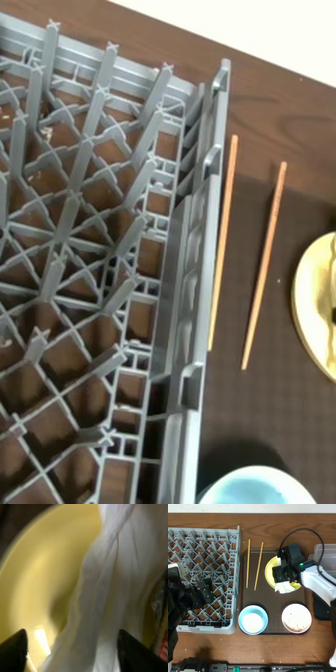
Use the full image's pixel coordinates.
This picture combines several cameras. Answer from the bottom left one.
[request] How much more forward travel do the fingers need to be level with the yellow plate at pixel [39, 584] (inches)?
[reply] The yellow plate at pixel [39, 584]: 1.6 inches.
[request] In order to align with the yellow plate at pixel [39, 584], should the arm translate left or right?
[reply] That's left.
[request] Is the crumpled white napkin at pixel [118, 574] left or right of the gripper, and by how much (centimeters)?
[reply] Looks like 3.0 centimeters right.
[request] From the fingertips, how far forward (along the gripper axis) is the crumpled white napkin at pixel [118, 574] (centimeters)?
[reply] That'd be 1.7 centimeters.
